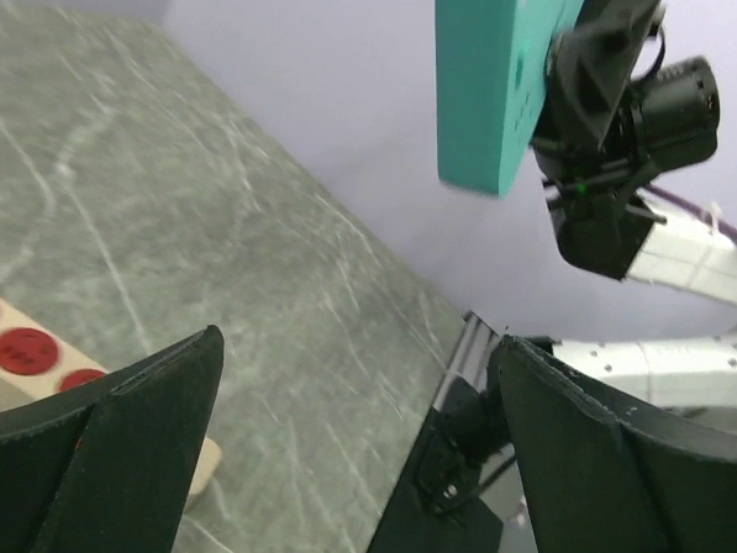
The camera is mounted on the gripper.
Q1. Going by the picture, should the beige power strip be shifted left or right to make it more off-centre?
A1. left

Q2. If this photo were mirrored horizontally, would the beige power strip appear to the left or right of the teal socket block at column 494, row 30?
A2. right

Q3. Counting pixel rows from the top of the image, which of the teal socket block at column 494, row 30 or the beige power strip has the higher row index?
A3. the beige power strip

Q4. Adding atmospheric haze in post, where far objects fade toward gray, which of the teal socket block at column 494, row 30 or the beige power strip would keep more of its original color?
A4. the teal socket block

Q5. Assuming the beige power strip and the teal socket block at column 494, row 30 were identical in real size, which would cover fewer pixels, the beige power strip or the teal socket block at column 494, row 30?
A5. the beige power strip

